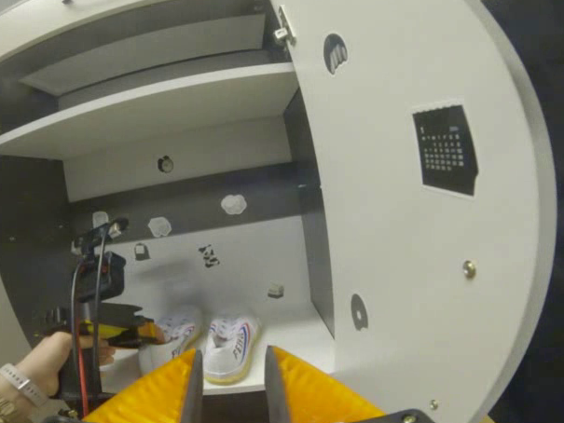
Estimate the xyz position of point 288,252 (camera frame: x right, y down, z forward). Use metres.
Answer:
(0.015, 0.098, 0.632)

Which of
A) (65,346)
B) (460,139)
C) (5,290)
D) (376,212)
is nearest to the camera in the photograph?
(460,139)

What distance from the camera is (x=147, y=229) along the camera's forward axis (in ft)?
1.92

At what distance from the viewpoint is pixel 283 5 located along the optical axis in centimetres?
27.3

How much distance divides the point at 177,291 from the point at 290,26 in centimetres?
59.8

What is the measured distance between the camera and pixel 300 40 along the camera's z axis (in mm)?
268

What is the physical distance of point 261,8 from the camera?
392 mm

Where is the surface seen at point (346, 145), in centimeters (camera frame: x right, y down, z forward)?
(5.5, -6.2, 24.0)

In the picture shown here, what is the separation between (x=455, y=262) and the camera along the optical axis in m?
0.12

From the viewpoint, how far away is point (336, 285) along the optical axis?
335 mm

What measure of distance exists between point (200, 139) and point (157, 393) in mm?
582

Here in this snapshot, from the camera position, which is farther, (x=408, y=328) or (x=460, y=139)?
(x=408, y=328)

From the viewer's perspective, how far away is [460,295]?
119mm

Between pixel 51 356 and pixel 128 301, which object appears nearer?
pixel 51 356

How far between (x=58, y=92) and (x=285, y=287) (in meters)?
0.75

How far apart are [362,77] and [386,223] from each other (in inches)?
4.35

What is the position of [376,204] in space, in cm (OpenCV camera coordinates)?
(6.8, -0.6, 20.7)

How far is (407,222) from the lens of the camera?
0.17 meters

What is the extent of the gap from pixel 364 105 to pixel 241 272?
1.676ft

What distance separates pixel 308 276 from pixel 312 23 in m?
0.55

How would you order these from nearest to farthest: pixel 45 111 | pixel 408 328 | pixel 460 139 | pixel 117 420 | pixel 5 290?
1. pixel 117 420
2. pixel 460 139
3. pixel 408 328
4. pixel 5 290
5. pixel 45 111

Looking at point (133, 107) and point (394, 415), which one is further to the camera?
point (133, 107)

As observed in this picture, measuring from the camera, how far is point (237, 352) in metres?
0.39
